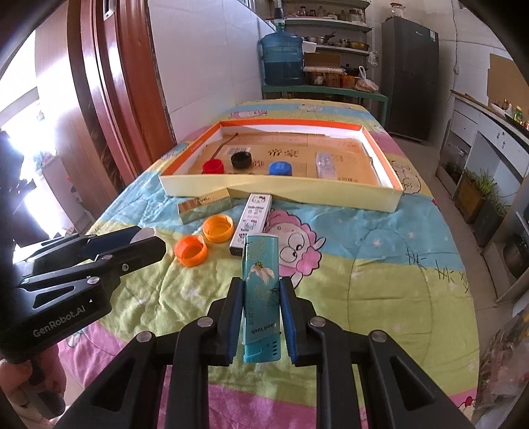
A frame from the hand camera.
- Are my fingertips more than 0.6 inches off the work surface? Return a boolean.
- true
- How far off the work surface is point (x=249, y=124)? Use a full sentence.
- Measured up from the work surface, point (x=249, y=124) is at 0.9 inches.
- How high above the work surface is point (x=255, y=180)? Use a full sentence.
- Point (x=255, y=180) is 1.1 inches above the work surface.
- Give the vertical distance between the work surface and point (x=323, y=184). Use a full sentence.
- Point (x=323, y=184) is 1.1 inches above the work surface.
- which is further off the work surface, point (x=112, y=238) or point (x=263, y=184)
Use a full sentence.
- Of point (x=112, y=238) and point (x=263, y=184), point (x=112, y=238) is higher.
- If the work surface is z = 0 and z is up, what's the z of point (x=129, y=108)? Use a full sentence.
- Point (x=129, y=108) is 5.1 inches above the work surface.
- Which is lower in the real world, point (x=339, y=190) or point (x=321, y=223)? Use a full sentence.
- Of point (x=339, y=190) and point (x=321, y=223), point (x=321, y=223) is lower.
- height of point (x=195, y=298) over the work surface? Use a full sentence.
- Point (x=195, y=298) is 0.0 inches above the work surface.
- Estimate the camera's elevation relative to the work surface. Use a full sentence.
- The lens's height over the work surface is 5.7 inches.
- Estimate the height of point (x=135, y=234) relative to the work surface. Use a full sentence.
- Relative to the work surface, the height of point (x=135, y=234) is 1.8 inches.
